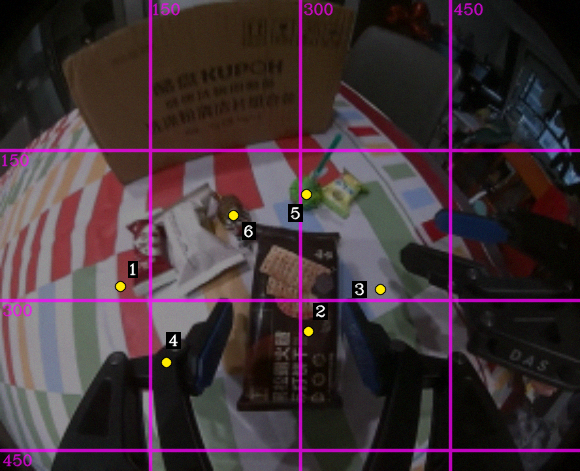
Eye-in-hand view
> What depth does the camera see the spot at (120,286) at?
13.5 cm
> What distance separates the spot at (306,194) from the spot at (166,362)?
13.7 cm
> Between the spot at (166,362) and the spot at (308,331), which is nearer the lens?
the spot at (166,362)
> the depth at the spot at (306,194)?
15.9 cm
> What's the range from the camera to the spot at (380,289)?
15.0 cm
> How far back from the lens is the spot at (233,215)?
15.0 cm
